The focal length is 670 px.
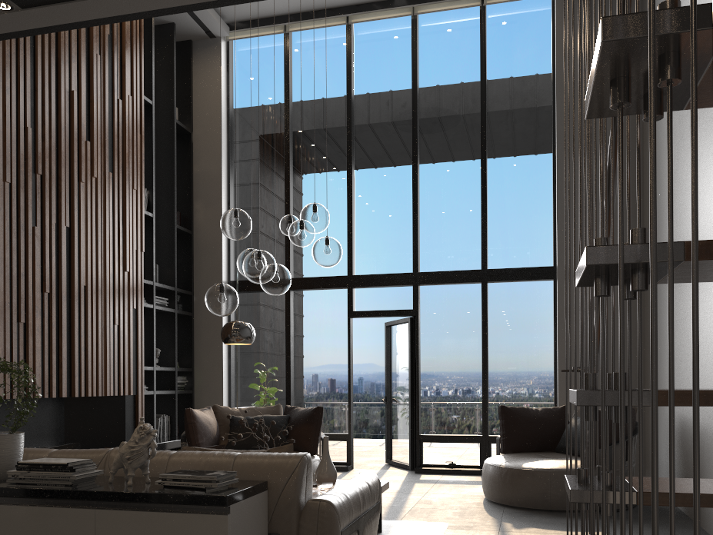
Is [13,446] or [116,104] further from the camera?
[116,104]

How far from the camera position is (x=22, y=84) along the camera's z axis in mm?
6169

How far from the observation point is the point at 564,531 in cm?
478

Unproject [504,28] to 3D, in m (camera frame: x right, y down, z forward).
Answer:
(1.84, -2.92, 8.94)

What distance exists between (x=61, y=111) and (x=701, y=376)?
6.03 m

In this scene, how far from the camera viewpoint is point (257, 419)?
6985mm

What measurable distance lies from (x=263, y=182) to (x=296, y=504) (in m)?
7.06

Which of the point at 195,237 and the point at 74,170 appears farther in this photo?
the point at 195,237

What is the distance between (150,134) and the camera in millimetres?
8516

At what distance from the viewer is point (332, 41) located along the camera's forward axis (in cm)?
950

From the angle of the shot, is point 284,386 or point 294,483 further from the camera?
point 284,386

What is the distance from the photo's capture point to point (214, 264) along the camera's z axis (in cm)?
914

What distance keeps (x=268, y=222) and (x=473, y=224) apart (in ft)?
8.99

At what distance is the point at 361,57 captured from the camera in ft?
30.7

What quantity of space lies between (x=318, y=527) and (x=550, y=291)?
6093mm

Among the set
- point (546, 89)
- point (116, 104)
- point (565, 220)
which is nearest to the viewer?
point (565, 220)

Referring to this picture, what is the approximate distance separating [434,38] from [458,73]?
0.56 meters

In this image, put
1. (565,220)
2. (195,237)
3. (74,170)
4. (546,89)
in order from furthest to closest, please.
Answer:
(195,237) → (546,89) → (74,170) → (565,220)

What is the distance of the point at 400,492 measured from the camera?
6.61m

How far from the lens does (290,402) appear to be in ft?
28.7

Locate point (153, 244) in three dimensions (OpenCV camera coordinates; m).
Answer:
(-2.44, -0.27, 8.28)

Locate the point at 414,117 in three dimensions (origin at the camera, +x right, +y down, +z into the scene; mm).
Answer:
(730, -1863, 8935)

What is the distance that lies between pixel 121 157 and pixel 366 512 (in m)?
5.52
